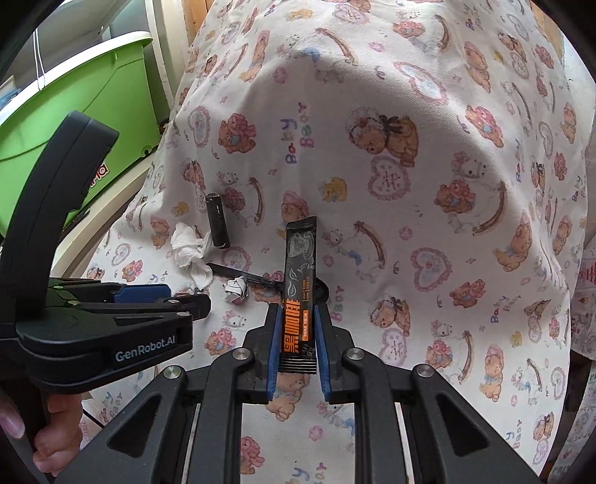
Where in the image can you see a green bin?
[75, 96]

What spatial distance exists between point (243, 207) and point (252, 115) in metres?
0.079

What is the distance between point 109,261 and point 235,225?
188 mm

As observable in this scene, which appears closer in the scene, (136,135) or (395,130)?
(395,130)

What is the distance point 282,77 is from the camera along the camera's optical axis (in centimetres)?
10.2

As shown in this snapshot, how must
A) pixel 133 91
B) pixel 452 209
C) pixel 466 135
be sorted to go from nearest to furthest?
pixel 466 135, pixel 452 209, pixel 133 91

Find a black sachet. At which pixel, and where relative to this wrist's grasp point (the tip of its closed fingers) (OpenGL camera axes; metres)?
(299, 283), offset (0.000, 0.019, 0.005)

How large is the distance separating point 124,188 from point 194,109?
0.862 ft

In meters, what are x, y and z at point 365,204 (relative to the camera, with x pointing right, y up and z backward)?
(0.041, 0.028, -0.133)

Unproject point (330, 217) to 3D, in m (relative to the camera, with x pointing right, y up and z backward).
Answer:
(0.021, 0.022, -0.148)

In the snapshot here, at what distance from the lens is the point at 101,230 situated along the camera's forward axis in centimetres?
28.5

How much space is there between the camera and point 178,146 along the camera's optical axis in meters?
0.179

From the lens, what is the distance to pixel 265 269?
19.0cm

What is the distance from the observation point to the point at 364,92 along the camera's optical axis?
0.090 m

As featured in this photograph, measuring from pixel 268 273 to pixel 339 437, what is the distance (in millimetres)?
137

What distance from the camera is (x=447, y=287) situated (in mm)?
144

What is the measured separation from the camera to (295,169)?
0.456 feet

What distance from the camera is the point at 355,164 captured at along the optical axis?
120mm

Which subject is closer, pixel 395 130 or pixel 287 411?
pixel 395 130
